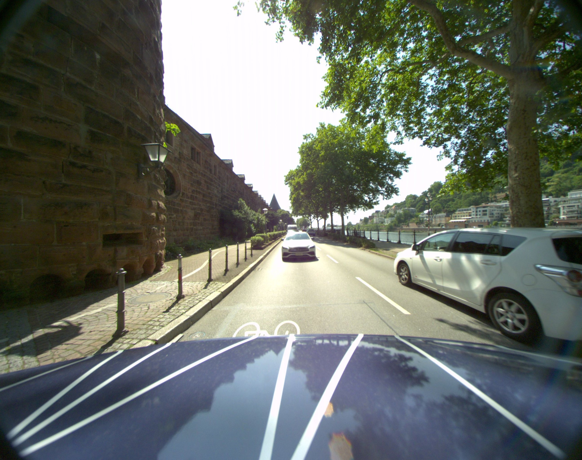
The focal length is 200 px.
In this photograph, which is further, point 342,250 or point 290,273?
point 342,250

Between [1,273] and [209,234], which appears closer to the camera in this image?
[1,273]

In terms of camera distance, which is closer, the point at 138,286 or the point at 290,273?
the point at 138,286

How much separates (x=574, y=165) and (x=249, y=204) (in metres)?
34.5

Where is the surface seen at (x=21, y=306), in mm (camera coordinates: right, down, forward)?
(-4790, 1312, 3623)

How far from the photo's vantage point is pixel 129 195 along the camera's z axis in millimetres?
5354

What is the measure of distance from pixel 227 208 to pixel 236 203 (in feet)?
15.0

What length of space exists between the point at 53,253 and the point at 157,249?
271 cm

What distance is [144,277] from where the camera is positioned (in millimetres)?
6144

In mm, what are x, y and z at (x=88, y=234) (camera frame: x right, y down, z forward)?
(-4378, 45, 4393)

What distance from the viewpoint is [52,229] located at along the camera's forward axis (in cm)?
395

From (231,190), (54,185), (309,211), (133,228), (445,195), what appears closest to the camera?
(54,185)

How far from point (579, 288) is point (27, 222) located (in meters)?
7.97

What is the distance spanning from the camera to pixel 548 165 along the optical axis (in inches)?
358

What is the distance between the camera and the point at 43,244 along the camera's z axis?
3.84 m

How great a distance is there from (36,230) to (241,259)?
7414mm

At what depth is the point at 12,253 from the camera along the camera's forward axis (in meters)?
3.55

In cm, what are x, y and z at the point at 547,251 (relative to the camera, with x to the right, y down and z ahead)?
(323, 24, 259)

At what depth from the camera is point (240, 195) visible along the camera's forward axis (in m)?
30.5

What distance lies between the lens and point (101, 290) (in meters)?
4.78

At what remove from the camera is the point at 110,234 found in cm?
483

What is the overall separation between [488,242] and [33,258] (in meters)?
8.00

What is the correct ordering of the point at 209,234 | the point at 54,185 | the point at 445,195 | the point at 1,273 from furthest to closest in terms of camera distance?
the point at 209,234
the point at 445,195
the point at 54,185
the point at 1,273
